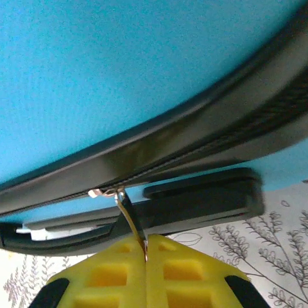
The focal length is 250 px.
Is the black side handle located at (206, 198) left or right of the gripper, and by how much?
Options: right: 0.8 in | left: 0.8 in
right: 0.8 in
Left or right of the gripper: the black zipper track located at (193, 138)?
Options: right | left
right
